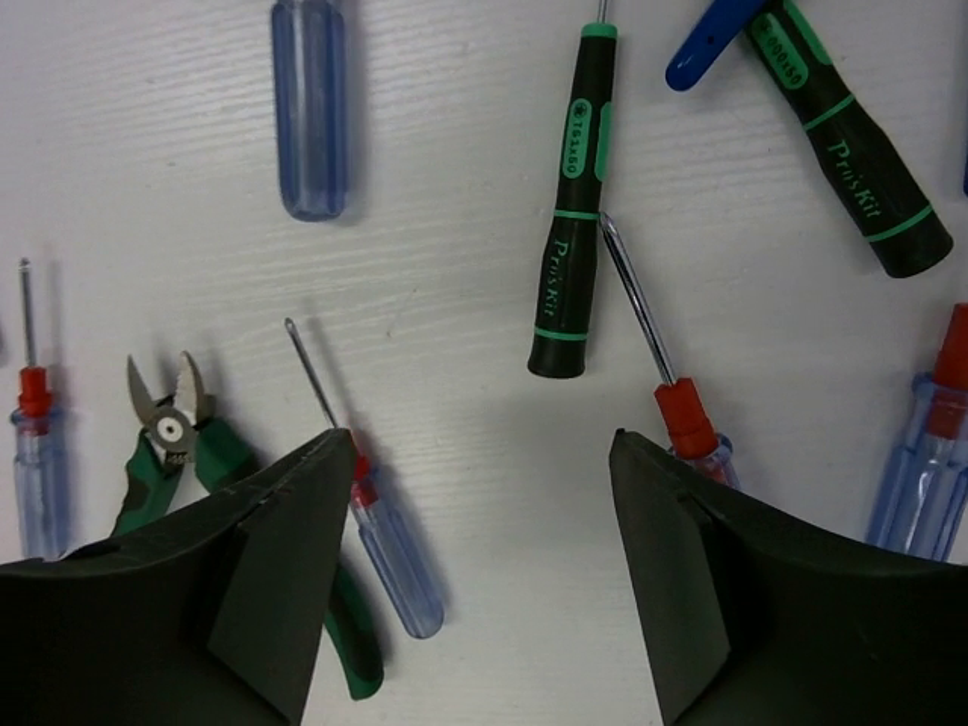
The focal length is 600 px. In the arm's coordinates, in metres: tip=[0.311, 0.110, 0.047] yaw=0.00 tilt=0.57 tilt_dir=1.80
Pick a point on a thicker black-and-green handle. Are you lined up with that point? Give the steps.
Thicker black-and-green handle: pixel (850, 139)
Where the gripper would land: (503, 379)
Gap right in the picture ≈ 0.090 m
Gap up in the picture ≈ 0.072 m
Picture right, in the arm's axes = (cos(yaw), sin(yaw)) = (cos(0.00), sin(0.00)) = (1.000, 0.000)
Picture up, in the arm's axes = (-sin(yaw), cos(yaw)) = (0.000, 1.000)
Move = gap right × picture right + gap up × picture up = 0.090 × (1.000, 0.000) + 0.072 × (0.000, 1.000) = (0.090, 0.072) m
New position = tip + move = (0.311, 0.110) + (0.090, 0.072) = (0.401, 0.182) m
Distance to move = √(0.090² + 0.072²) = 0.115 m
Lined up (within 0.02 m)? 0.115 ≥ 0.02, so no
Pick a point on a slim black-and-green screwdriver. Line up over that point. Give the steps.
Slim black-and-green screwdriver: pixel (567, 227)
Where the gripper would land: (503, 379)
Gap right in the picture ≈ 0.020 m
Gap up in the picture ≈ 0.050 m
Picture right, in the arm's axes = (cos(yaw), sin(yaw)) = (cos(0.00), sin(0.00)) = (1.000, 0.000)
Picture up, in the arm's axes = (-sin(yaw), cos(yaw)) = (0.000, 1.000)
Move = gap right × picture right + gap up × picture up = 0.020 × (1.000, 0.000) + 0.050 × (0.000, 1.000) = (0.020, 0.050) m
New position = tip + move = (0.311, 0.110) + (0.020, 0.050) = (0.331, 0.160) m
Distance to move = √(0.020² + 0.050²) = 0.054 m
Lined up to begin with (within 0.02 m)? 0.054 ≥ 0.02, so no
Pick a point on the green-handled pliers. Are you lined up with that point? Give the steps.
Green-handled pliers: pixel (189, 456)
Where the gripper would land: (503, 379)
Gap right in the picture ≈ -0.111 m
Gap up in the picture ≈ -0.030 m
Picture right, in the arm's axes = (cos(yaw), sin(yaw)) = (cos(0.00), sin(0.00)) = (1.000, 0.000)
Picture up, in the arm's axes = (-sin(yaw), cos(yaw)) = (0.000, 1.000)
Move = gap right × picture right + gap up × picture up = -0.111 × (1.000, 0.000) + (-0.030) × (0.000, 1.000) = (-0.111, -0.030) m
New position = tip + move = (0.311, 0.110) + (-0.111, -0.030) = (0.200, 0.080) m
Distance to move = √((-0.111)² + (-0.030)²) = 0.115 m
Lined up (within 0.02 m)? 0.115 ≥ 0.02, so no
